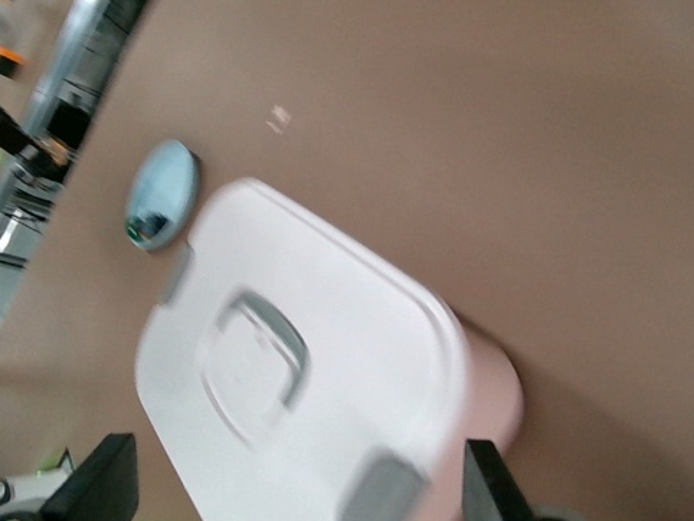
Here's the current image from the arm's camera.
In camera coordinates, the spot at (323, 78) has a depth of seventy-three centimetres.
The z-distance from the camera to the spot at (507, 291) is forty-seven centimetres.
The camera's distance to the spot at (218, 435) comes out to forty-two centimetres.
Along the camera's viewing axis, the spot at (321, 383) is thirty-six centimetres out.
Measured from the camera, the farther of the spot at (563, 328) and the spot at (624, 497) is the spot at (563, 328).
